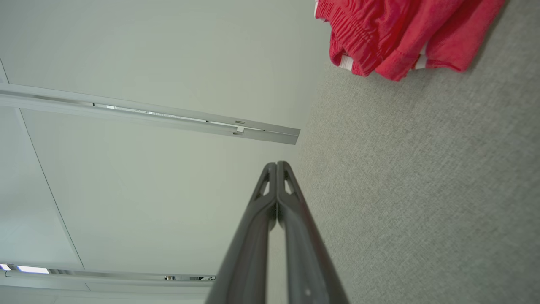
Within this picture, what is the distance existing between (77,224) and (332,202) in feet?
4.32

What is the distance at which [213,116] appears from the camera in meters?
0.77

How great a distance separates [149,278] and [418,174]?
163.6 centimetres

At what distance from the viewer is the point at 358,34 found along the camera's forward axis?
0.489ft

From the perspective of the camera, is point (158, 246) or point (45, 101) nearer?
point (45, 101)

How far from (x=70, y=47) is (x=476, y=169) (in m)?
0.94

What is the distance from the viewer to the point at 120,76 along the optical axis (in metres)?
0.67

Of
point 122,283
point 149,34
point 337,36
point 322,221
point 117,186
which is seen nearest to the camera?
point 337,36

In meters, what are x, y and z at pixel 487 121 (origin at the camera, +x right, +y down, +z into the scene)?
(0.126, -0.017, 0.115)

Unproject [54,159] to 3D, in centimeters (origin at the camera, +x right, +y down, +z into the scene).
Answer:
(-86.8, 3.2, 80.6)

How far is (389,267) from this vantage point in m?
0.17

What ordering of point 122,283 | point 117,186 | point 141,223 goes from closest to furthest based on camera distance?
1. point 117,186
2. point 141,223
3. point 122,283

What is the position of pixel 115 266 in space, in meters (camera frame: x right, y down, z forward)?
(-0.922, 0.691, 1.212)

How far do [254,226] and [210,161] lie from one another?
2.742 ft

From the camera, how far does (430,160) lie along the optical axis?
14.5 centimetres

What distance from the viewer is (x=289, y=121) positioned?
0.80 m

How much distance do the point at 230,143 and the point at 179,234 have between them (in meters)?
0.63

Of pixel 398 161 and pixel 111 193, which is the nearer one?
pixel 398 161

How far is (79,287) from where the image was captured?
46.21 inches

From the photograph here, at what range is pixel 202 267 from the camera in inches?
49.88

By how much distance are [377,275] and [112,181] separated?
1052mm

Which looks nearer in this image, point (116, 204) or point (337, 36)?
point (337, 36)

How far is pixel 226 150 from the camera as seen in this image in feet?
2.79
